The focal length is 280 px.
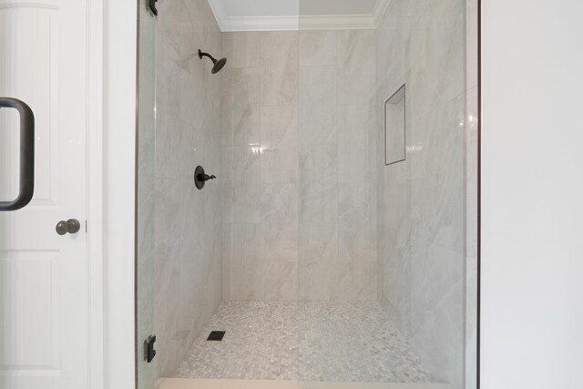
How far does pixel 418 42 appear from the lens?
1.19 m

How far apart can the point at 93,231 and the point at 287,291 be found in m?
1.69

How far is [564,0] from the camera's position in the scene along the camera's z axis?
75 cm

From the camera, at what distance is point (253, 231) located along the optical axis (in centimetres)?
252

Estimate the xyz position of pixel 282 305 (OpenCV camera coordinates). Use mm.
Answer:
(-72, 924, 2344)

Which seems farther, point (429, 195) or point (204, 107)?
point (204, 107)

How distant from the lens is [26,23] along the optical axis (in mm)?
1103

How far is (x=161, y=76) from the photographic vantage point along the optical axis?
4.48ft

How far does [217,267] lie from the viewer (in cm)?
237

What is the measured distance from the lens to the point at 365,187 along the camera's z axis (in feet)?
3.92

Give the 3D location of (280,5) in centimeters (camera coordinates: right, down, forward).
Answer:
(-9, -154, 230)

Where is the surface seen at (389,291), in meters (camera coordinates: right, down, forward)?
(0.42, 0.42, 1.21)

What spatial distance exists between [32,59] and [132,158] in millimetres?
535

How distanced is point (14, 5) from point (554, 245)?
2049 millimetres

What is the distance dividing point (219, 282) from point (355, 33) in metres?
2.10

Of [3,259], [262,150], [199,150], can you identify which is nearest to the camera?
[3,259]

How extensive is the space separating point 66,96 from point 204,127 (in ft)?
3.20

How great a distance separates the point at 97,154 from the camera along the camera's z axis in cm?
112

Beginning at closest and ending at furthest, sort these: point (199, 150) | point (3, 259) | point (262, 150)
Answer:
point (3, 259), point (199, 150), point (262, 150)

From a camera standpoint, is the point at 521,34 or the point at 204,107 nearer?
the point at 521,34

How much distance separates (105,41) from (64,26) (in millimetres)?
157

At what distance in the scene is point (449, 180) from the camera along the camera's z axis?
1171 millimetres

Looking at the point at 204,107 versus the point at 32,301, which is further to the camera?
the point at 204,107
